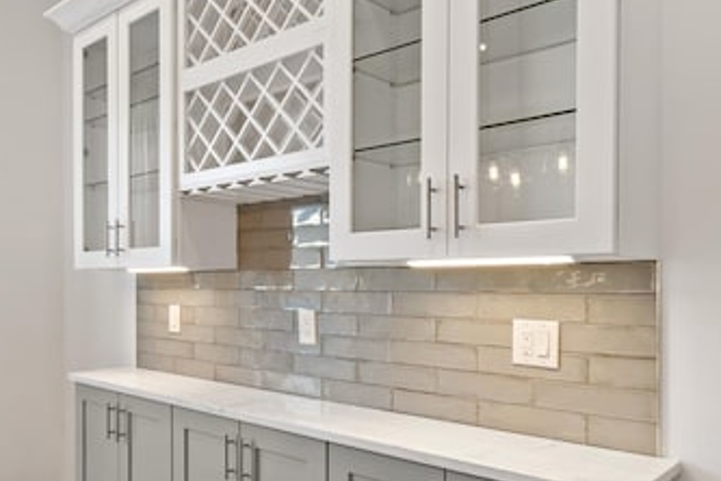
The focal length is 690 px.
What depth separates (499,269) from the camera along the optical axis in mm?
2016

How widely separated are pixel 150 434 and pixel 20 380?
53.9 inches

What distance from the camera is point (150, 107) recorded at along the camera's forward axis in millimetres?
2756

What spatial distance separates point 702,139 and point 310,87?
110 cm

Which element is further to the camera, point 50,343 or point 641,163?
point 50,343

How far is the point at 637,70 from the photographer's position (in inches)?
66.4

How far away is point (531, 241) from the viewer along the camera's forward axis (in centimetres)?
166

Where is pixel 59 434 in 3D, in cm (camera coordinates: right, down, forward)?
(-165, 106, 358)

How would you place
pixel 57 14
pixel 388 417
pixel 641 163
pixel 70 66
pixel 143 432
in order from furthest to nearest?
pixel 70 66, pixel 57 14, pixel 143 432, pixel 388 417, pixel 641 163

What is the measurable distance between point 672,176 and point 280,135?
1140mm

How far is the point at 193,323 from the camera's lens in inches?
116

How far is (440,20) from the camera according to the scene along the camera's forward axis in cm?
186

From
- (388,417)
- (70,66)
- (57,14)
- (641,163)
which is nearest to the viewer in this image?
(641,163)

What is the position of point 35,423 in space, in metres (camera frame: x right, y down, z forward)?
(-1.74, 0.98, 3.49)

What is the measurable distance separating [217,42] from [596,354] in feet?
5.36

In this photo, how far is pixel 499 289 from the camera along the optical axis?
2.02 meters

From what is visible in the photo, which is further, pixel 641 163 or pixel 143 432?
pixel 143 432

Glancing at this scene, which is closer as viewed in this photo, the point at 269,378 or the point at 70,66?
the point at 269,378

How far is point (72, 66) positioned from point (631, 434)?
2.99 metres

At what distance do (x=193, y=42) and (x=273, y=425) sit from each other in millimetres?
1441

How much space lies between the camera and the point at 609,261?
1.81 meters

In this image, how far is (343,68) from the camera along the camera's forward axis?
6.69ft

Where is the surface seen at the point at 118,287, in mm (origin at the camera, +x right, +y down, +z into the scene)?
(-1217, 235, 3360)
